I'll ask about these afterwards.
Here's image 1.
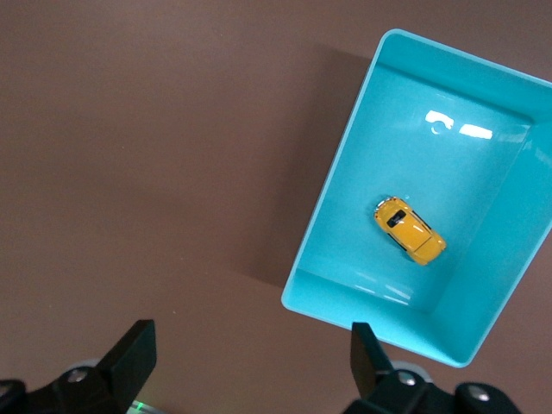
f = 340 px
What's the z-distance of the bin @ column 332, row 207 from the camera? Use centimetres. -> Roughly 46.8 centimeters.
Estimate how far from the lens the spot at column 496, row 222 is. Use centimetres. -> It's about 43.1 centimeters away.
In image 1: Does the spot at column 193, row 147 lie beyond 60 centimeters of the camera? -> No
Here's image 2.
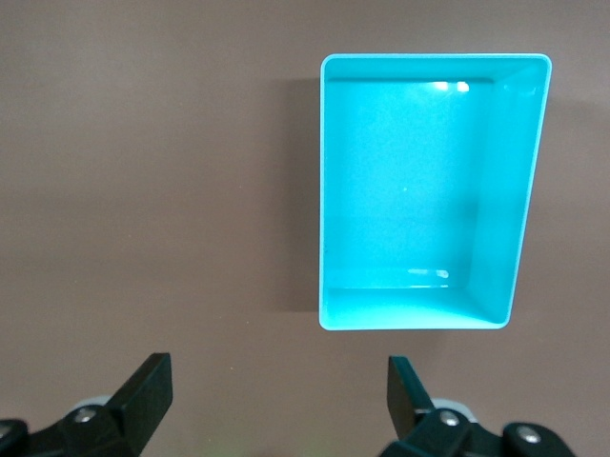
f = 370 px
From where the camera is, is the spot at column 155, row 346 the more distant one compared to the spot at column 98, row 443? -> Yes
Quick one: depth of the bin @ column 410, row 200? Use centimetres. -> It's roughly 52.6 centimeters from the lens.
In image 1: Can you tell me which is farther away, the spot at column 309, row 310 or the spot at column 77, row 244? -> The spot at column 77, row 244 is further away.
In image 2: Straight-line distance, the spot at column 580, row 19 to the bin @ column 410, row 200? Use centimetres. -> Approximately 30.4 centimeters.
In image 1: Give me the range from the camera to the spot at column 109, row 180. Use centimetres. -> About 48.4 centimeters.
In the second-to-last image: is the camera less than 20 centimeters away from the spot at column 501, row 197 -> No
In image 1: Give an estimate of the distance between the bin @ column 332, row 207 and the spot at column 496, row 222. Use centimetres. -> That's roughly 21.2 centimeters.
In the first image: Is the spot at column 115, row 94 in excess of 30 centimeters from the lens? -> Yes
